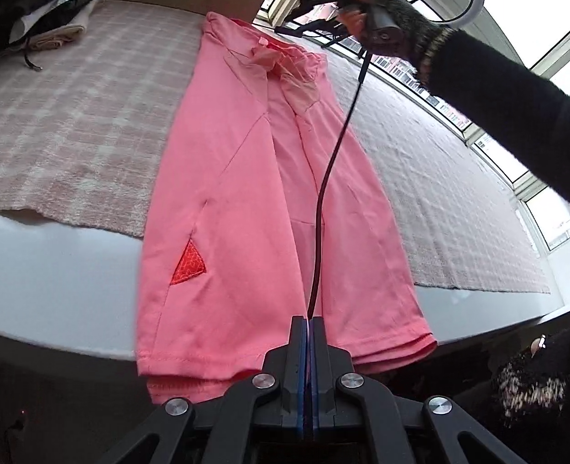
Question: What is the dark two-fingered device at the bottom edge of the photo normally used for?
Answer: Gripping and moving objects

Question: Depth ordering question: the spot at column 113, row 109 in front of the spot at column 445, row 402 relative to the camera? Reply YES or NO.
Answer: NO

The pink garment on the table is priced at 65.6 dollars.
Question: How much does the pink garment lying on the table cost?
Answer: The pink garment costs 65.6 dollars.

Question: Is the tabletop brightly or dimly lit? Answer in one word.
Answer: Brightly

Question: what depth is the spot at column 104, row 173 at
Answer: about 18.3 cm

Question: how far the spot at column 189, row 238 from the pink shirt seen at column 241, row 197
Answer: about 5.8 cm

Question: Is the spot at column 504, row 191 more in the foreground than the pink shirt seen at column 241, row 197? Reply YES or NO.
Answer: NO

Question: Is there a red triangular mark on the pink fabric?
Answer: Yes, near its lower left

